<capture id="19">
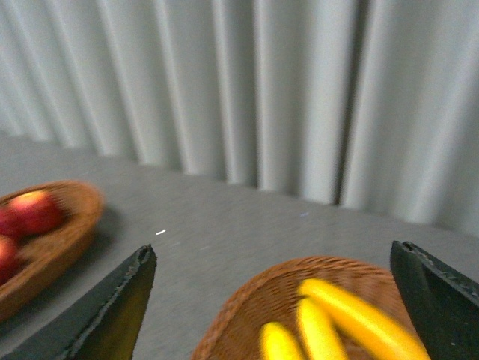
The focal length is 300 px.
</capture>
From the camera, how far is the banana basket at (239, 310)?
Roughly 33.2cm from the viewpoint.
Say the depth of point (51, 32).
Somewhere near 65.8cm.
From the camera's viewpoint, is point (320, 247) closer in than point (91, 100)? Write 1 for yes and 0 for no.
1
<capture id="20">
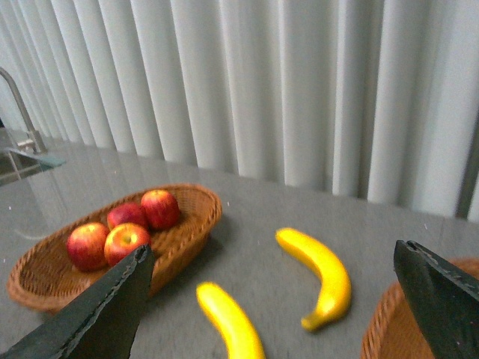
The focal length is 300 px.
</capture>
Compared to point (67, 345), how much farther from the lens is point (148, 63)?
Around 69.9cm, I think.
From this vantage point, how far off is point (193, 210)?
Depth: 55.2cm.
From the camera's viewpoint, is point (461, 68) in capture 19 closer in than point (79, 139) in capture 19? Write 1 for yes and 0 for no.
1
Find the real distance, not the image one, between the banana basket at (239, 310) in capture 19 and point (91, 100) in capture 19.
approx 60.7cm
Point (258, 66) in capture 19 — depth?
Its depth is about 52.5cm.
